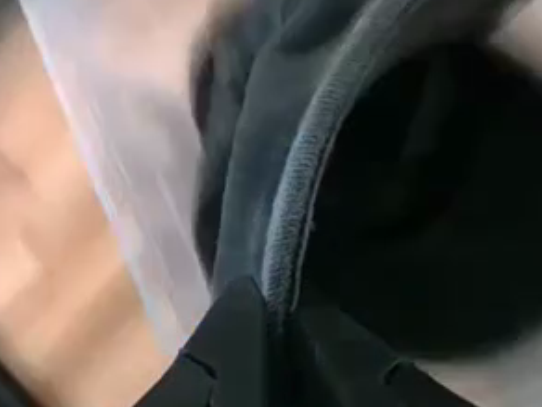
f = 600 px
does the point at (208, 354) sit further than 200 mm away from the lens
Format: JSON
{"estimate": false}

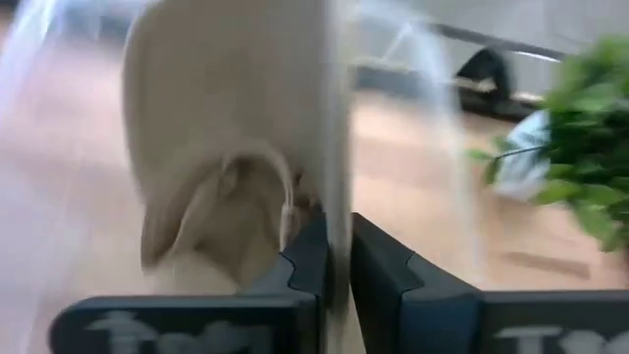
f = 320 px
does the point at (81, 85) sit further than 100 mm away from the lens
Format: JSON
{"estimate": true}

